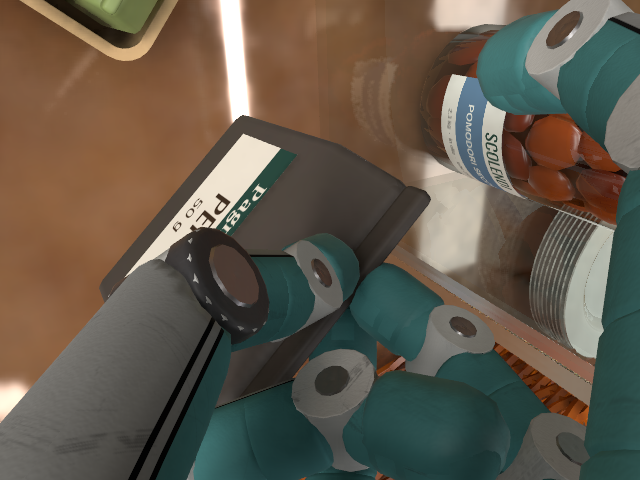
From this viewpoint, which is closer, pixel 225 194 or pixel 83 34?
pixel 225 194

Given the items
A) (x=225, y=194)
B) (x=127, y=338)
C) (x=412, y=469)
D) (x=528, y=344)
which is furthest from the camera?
(x=528, y=344)

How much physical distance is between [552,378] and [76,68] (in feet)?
1.02

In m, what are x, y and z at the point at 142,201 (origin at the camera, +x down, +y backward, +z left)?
(-0.026, -0.377, 0.120)

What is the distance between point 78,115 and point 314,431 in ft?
0.99

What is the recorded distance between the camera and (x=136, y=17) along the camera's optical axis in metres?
0.25

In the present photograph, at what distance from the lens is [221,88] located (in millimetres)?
376

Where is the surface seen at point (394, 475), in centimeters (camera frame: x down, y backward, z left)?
(3.9, -9.3, -1.2)

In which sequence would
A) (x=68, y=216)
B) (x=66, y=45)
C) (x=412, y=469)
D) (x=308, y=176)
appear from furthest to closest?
(x=68, y=216), (x=66, y=45), (x=308, y=176), (x=412, y=469)

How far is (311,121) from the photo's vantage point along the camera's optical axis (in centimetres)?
41.7

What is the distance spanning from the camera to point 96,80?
1.108 ft

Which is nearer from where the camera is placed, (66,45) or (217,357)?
(217,357)

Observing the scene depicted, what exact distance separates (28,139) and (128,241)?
0.09 meters

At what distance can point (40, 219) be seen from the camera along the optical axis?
0.35m

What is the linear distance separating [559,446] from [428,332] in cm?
3.5

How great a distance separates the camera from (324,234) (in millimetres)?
134

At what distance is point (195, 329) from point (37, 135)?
1.033 ft

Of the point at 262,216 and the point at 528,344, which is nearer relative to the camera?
the point at 262,216

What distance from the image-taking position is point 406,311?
0.432 feet

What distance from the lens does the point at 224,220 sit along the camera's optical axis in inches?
6.86

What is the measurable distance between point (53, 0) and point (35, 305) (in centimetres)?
19.0

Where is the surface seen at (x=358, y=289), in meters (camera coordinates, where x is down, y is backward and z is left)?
(0.012, -0.138, -0.010)

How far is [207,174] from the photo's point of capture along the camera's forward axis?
0.678 ft
